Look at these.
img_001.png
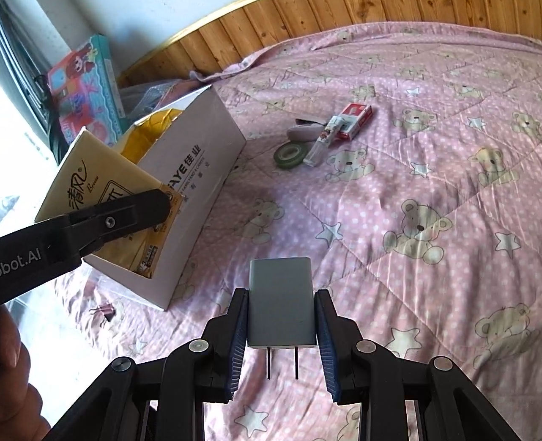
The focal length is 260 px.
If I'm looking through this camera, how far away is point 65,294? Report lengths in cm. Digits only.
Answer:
42.8
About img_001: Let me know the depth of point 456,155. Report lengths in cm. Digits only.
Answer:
23.9
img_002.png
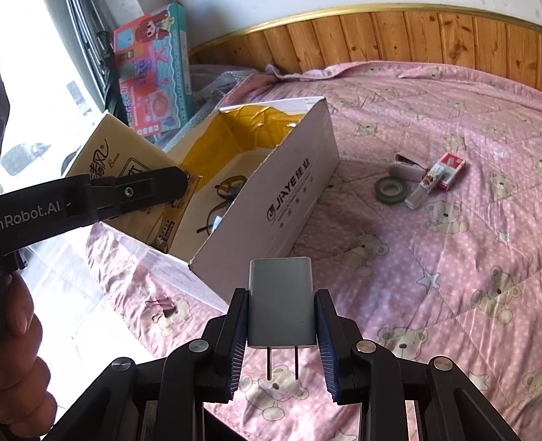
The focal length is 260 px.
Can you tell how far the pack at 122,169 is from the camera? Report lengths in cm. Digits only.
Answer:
11.8
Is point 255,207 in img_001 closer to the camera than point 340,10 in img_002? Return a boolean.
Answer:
True
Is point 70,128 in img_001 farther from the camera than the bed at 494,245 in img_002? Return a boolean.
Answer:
True
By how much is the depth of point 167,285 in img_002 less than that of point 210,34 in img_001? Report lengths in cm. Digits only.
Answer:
29.1
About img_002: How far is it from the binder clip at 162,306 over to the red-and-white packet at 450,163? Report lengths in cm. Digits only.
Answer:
48.0
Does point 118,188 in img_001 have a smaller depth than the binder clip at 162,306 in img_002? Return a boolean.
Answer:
True
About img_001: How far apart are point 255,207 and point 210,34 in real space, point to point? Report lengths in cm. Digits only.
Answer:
69.4
